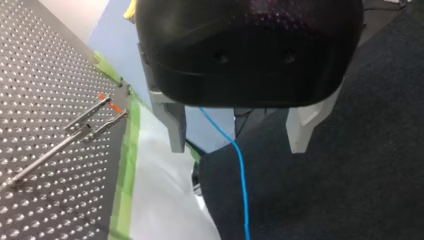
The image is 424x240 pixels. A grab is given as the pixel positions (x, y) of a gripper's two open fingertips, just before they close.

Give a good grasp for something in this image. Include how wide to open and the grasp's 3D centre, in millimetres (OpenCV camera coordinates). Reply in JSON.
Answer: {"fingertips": [[83, 97], [108, 143]], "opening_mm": 58, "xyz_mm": [-128, -10, 327]}

